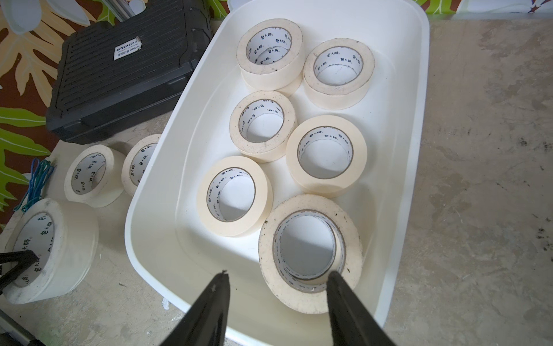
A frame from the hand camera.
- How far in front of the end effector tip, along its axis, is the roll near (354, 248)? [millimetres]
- 89 millimetres
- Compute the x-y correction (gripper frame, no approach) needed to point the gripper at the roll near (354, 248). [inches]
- Right: 3.3 inches, then down: 2.8 inches
